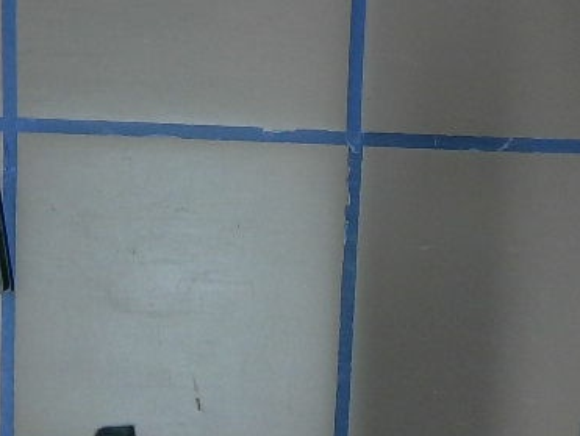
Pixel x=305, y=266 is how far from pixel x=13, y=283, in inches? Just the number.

8.1

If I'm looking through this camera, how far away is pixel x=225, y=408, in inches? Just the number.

20.7

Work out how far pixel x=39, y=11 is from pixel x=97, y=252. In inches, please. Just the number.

6.7

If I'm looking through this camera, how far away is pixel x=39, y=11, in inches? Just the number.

19.3

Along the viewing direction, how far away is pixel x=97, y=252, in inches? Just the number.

20.2

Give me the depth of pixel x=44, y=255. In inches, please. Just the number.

20.3

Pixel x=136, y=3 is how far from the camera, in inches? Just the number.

19.1

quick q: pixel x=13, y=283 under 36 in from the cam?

yes

